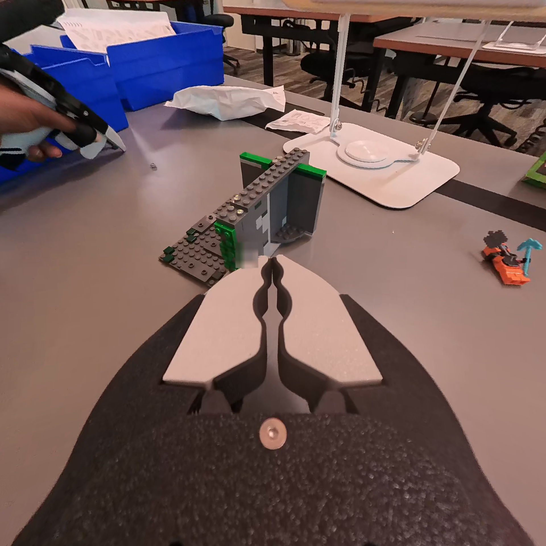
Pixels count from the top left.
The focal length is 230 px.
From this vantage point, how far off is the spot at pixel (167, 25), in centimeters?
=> Approximately 60.1 cm.
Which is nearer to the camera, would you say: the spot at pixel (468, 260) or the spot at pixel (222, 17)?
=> The spot at pixel (468, 260).
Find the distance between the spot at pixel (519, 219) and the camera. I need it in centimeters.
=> Approximately 26.1 cm.
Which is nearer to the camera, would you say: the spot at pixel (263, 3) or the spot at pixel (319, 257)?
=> The spot at pixel (319, 257).
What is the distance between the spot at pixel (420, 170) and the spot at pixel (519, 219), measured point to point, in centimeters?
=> Approximately 12.6 cm.
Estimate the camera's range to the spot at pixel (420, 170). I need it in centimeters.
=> Approximately 32.0 cm.
